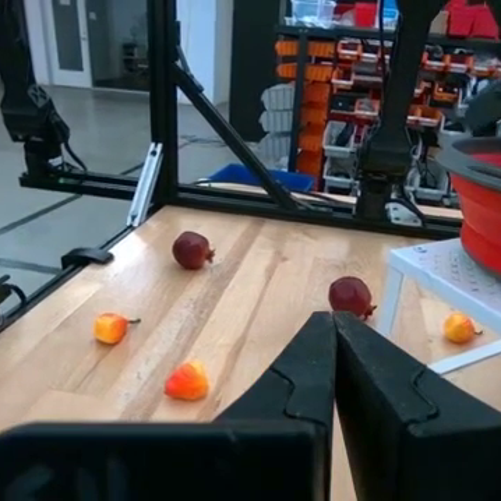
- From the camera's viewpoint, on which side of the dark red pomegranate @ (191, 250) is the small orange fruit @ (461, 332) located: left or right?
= right
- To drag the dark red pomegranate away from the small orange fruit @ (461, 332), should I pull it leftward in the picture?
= yes
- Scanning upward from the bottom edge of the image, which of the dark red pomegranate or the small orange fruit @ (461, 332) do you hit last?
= the dark red pomegranate
